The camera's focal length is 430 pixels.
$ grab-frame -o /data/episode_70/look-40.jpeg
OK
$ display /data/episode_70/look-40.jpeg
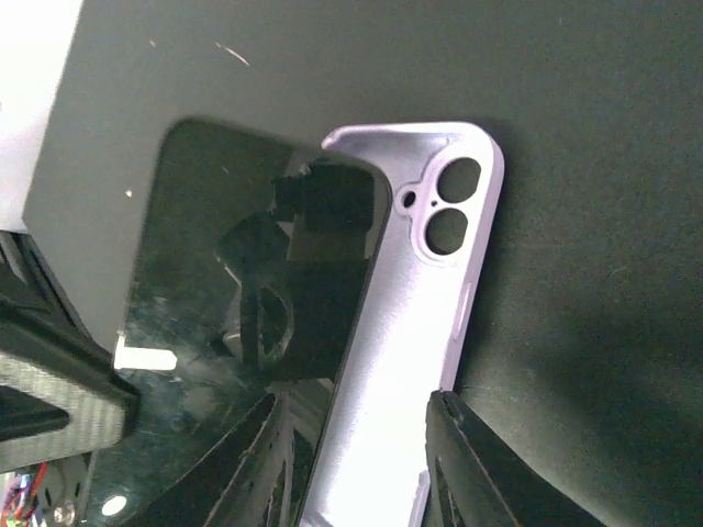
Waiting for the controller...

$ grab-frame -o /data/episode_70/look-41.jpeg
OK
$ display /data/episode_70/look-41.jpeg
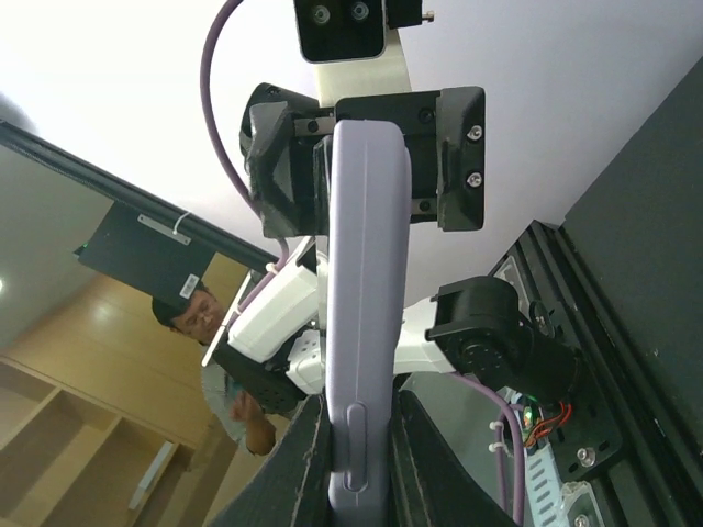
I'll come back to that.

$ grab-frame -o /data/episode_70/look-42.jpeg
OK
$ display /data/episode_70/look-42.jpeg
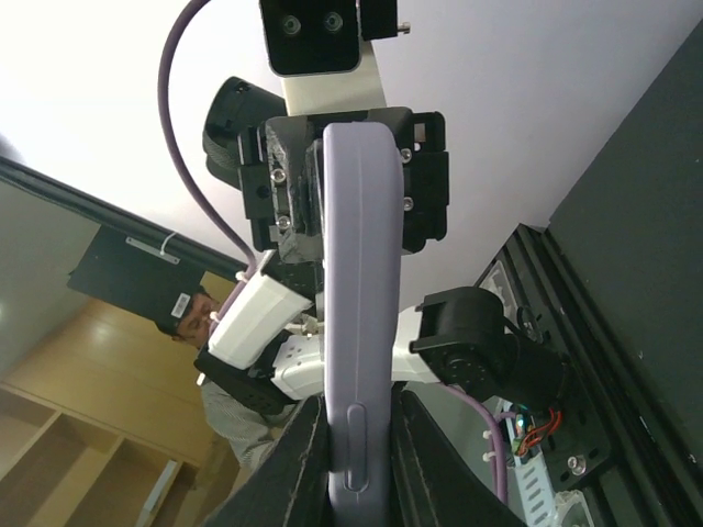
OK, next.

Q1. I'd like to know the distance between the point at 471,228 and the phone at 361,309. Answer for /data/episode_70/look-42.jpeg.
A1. 26.2 inches

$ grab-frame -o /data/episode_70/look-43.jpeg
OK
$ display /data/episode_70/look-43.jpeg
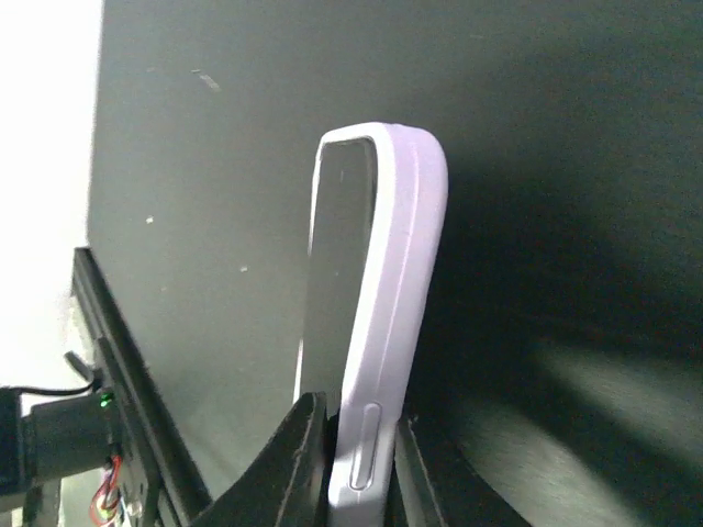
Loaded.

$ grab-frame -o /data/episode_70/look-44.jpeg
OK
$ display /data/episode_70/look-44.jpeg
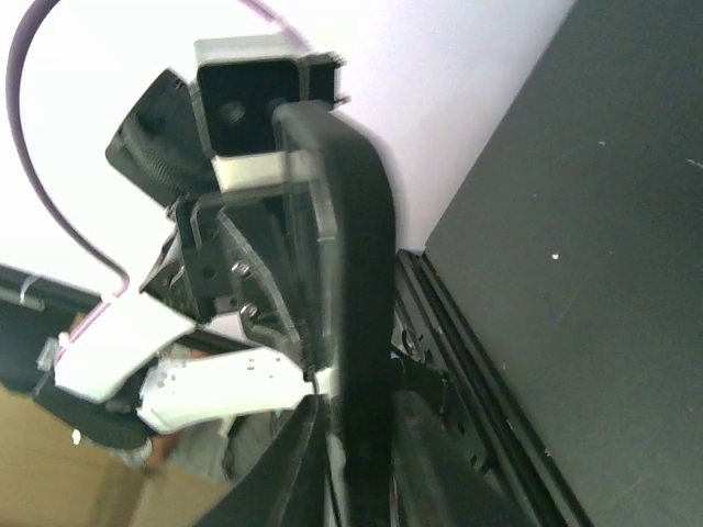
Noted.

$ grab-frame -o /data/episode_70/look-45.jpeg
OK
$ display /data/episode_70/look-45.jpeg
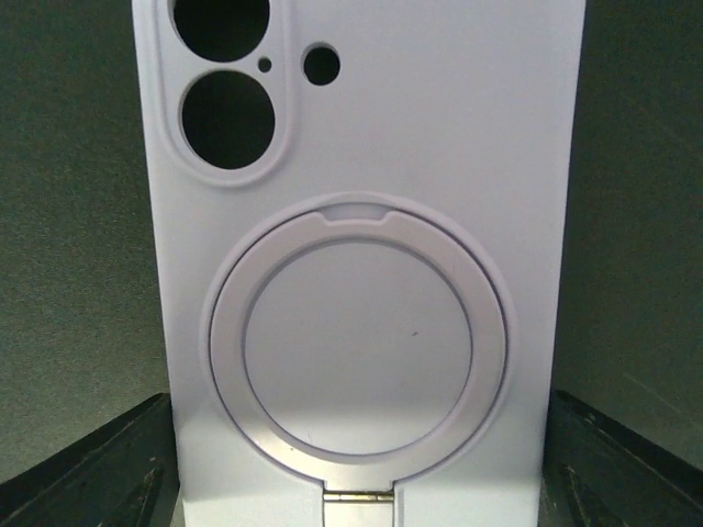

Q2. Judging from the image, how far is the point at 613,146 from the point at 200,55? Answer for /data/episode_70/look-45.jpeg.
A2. 3.2 inches

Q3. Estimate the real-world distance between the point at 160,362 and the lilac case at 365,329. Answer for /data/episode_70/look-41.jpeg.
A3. 153.5 inches

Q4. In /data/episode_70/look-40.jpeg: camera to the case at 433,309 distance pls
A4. 5.6 inches

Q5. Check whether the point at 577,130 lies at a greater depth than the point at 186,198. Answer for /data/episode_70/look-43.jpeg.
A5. No

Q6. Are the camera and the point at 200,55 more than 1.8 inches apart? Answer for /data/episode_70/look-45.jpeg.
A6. Yes

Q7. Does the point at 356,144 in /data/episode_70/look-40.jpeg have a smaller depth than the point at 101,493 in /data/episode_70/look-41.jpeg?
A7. Yes

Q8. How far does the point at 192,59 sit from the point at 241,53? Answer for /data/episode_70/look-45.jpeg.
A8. 0.4 inches

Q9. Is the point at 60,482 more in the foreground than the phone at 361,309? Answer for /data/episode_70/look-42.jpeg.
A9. No

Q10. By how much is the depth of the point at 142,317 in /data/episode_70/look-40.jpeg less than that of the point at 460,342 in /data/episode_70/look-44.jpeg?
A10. 13.9 inches

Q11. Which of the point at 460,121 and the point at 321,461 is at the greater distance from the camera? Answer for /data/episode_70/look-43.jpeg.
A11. The point at 460,121

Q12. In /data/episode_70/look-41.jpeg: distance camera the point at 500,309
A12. 15.2 inches

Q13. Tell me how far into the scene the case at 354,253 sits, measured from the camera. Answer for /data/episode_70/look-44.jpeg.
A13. 2.7 inches

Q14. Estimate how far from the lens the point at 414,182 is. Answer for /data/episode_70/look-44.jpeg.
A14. 26.7 inches

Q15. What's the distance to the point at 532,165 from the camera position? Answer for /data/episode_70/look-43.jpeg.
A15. 3.9 inches

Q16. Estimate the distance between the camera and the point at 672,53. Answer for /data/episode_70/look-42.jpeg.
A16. 21.0 inches

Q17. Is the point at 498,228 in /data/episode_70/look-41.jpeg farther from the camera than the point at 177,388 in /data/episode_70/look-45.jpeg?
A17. Yes

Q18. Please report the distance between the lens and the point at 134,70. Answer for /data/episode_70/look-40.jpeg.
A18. 13.1 inches

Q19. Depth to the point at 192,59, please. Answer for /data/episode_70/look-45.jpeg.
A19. 2.9 inches

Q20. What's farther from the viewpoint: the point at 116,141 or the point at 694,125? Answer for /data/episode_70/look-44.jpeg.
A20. The point at 694,125

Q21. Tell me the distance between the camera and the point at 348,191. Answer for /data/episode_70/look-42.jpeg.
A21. 2.8 inches

